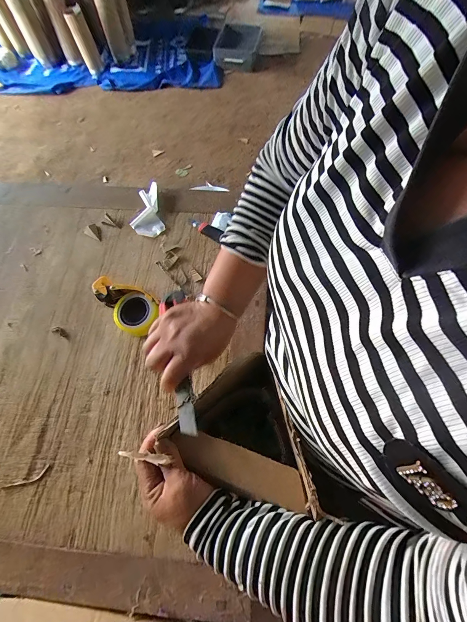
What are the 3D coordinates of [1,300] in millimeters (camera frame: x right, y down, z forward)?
(-602, -27, 741)

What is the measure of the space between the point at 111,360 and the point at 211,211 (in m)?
0.49

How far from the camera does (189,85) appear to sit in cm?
189.9

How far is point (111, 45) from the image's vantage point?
1721mm

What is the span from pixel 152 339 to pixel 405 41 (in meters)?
0.34

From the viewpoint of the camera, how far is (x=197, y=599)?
53.4cm

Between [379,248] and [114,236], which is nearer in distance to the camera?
[379,248]

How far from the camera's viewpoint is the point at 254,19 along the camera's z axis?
1.93 m

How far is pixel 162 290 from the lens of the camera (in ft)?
2.46

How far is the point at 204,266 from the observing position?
2.524ft

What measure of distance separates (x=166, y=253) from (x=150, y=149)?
1.34 metres

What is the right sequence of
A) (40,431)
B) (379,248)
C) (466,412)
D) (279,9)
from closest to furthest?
(466,412) → (379,248) → (40,431) → (279,9)

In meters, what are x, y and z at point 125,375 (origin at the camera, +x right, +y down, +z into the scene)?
(-0.258, 0.155, 0.681)

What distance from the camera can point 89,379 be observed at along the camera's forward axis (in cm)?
67.6

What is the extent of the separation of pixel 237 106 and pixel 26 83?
1.21 meters

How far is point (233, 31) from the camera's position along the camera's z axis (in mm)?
1847

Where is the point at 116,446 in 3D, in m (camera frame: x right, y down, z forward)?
(-0.258, 0.300, 0.631)

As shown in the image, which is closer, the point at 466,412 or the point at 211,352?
the point at 466,412

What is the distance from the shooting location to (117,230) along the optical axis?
0.81 m

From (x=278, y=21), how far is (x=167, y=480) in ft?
9.03

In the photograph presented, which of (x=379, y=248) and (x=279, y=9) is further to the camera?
(x=279, y=9)

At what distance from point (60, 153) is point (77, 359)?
1.45 metres

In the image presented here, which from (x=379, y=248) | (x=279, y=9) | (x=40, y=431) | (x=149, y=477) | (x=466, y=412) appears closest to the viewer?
(x=466, y=412)
